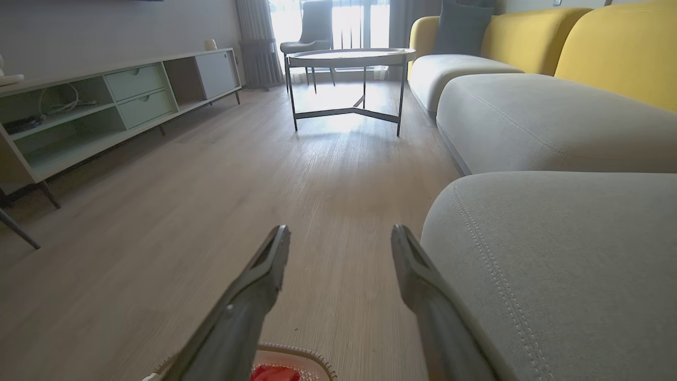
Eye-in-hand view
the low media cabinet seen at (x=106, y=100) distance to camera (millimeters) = 1239
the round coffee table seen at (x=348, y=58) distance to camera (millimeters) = 1326
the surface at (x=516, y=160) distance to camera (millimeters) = 652
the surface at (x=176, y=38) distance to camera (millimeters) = 2049
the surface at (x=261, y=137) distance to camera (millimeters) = 1612
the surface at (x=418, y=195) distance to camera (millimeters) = 967
